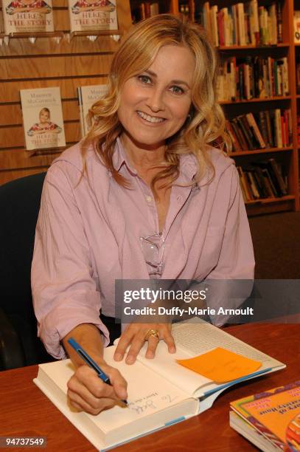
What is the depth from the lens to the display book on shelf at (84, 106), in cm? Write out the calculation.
Edge pixels: (80, 86), (83, 137)
Actual span across the view ≈ 27.6 cm
Span in the image = √((83 - 80)² + (137 - 86)²) = 51 px
Focal length ≈ 560 px
Depth = focal length · actual span / span in the image = 560 · 27.6 / 51 = 303.1 cm
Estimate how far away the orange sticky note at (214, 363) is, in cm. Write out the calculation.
Edge pixels: (177, 361), (261, 366)
Actual span across the view ≈ 17.0 cm
Span in the image = √((261 - 177)² + (366 - 361)²) = 84 px
Depth = focal length · actual span / span in the image = 560 · 17.0 / 84 = 113.3 cm
